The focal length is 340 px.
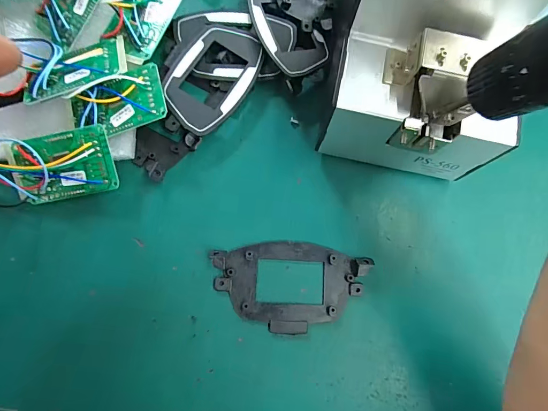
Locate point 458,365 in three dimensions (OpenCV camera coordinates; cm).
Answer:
(15.0, 13.0, 25.9)

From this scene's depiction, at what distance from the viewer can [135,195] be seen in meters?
0.282

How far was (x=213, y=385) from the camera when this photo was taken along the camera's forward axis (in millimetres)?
247

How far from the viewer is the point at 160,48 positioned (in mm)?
297

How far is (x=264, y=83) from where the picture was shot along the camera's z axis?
1.033ft

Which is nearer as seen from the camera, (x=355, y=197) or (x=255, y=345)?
(x=255, y=345)

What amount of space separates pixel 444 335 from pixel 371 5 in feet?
0.829

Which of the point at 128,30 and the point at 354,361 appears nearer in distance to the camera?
the point at 354,361

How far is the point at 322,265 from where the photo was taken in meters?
0.271

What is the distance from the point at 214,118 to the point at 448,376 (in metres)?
0.284

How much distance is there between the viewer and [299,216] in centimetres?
28.3

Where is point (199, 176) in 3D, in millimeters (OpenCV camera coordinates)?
(-60, -23, 283)

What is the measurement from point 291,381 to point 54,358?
178 mm

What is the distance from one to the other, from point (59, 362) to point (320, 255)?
21.3 cm

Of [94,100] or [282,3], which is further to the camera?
[282,3]

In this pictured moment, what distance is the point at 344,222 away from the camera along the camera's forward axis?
286 millimetres

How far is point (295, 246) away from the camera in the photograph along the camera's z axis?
0.898 feet

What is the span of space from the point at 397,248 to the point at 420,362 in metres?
0.093

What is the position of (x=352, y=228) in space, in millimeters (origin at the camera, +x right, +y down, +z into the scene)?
(68, 21, 285)

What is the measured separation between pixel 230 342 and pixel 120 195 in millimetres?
149

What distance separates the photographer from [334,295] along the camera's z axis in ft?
0.869
